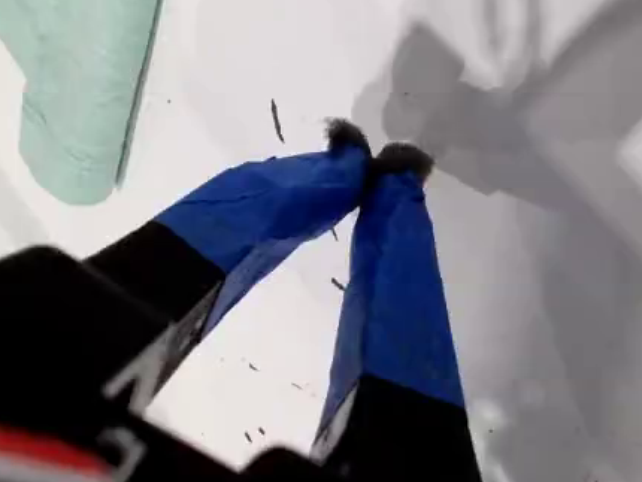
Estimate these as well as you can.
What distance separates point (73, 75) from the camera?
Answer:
27.3cm.
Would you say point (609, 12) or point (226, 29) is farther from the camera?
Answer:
Point (226, 29).
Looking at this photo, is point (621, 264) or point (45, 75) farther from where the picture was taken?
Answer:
Point (45, 75).
